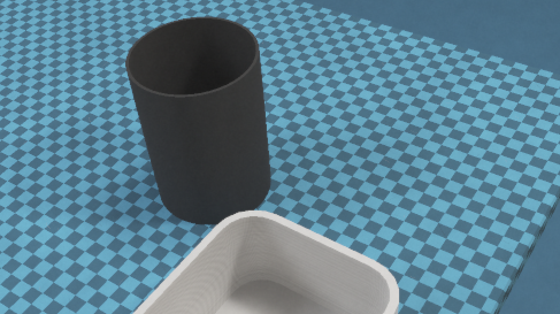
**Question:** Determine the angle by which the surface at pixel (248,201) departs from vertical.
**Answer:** 1 degree

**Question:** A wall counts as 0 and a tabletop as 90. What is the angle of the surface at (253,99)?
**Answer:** 0 degrees

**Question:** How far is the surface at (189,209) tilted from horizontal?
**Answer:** 89 degrees

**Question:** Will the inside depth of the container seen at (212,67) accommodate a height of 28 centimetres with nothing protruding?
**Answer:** no

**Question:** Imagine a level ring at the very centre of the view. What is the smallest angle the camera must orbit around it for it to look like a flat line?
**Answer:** 43 degrees

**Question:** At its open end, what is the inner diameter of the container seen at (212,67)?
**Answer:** 10 centimetres

